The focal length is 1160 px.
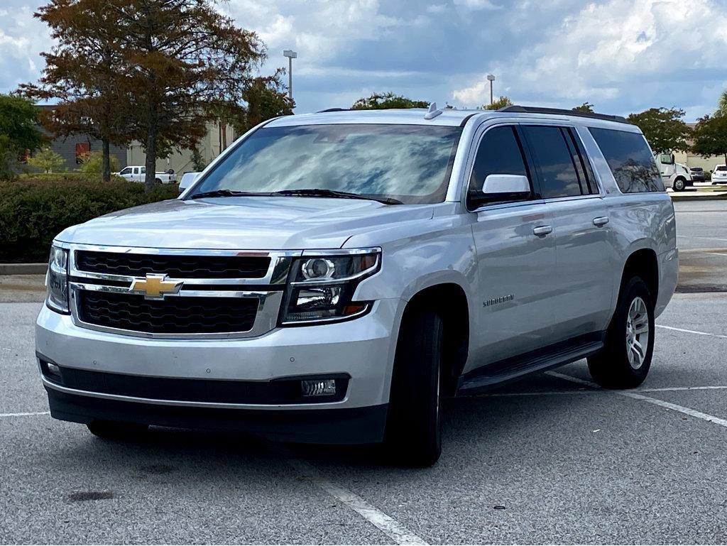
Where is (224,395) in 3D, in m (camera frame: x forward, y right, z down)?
(5.46, -0.65, 0.58)

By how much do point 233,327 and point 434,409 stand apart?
115cm

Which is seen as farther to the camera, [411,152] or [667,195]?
[667,195]

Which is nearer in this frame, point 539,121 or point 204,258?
point 204,258

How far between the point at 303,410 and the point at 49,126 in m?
35.8

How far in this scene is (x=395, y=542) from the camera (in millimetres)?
4832

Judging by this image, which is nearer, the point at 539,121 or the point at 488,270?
the point at 488,270

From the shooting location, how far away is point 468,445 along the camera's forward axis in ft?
22.0

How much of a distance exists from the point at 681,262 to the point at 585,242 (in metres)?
13.1

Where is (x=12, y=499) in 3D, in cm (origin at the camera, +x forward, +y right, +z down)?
(545, -164, 106)

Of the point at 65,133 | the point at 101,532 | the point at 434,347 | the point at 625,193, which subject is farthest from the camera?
the point at 65,133

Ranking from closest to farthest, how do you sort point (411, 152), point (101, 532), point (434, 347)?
1. point (101, 532)
2. point (434, 347)
3. point (411, 152)

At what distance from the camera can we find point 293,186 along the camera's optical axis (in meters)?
6.90

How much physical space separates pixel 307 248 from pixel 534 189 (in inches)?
98.0

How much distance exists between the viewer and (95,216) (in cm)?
1945

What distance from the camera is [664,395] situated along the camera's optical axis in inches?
329

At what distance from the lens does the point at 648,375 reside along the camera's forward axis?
368 inches

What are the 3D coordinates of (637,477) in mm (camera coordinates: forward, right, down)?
(5953, 1403, 1046)

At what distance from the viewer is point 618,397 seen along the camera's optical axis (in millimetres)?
8367

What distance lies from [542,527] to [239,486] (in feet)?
5.00

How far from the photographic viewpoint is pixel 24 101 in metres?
75.1

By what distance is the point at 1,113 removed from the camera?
72.7 metres

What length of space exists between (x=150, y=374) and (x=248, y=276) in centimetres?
67
